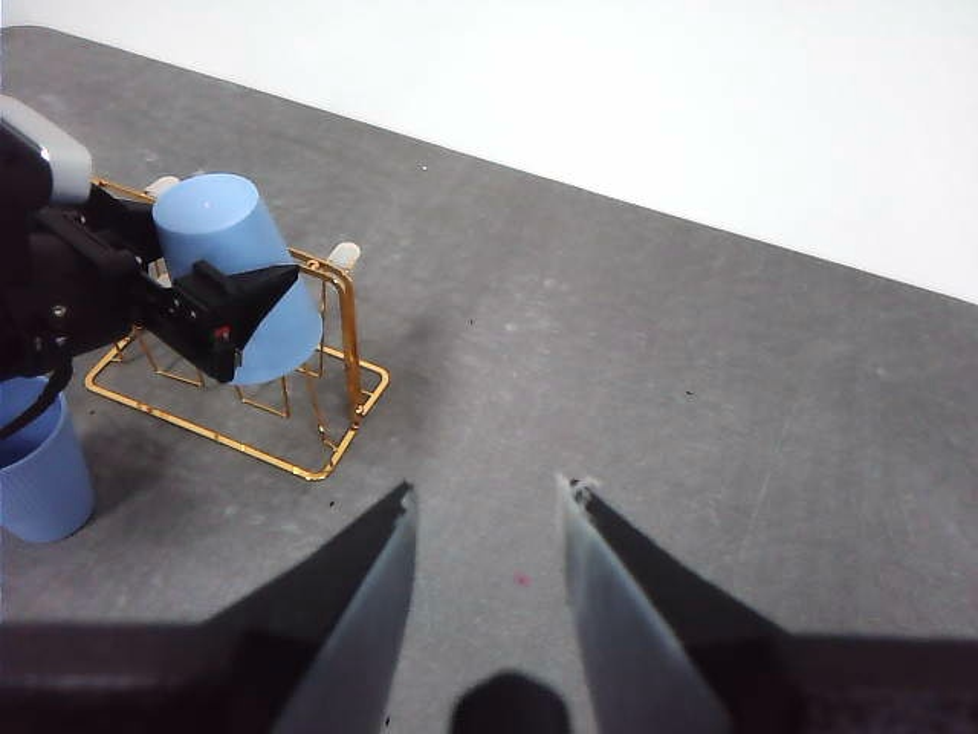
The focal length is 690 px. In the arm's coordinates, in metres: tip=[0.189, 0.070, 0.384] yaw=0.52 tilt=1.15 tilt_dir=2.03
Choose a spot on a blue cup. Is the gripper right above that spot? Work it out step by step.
Blue cup: pixel (40, 468)
Spot straight below the gripper: below the picture
Error right in the picture ≈ -0.243 m
Error up in the picture ≈ 0.174 m
Picture right, in the arm's axes = (cos(yaw), sin(yaw)) = (cos(0.52), sin(0.52)) = (0.868, 0.497)
Picture up, in the arm's axes = (-sin(yaw), cos(yaw)) = (-0.497, 0.868)
Move = error right × picture right + error up × picture up = -0.243 × (0.868, 0.497) + 0.174 × (-0.497, 0.868) = (-0.297, 0.030) m
Target = tip + move = (0.189, 0.070) + (-0.297, 0.030) = (-0.108, 0.100) m
Length of the move = √((-0.297)² + 0.030²) = 0.299 m
Lined up (within 0.02 m)? 0.299 ≥ 0.02, so no
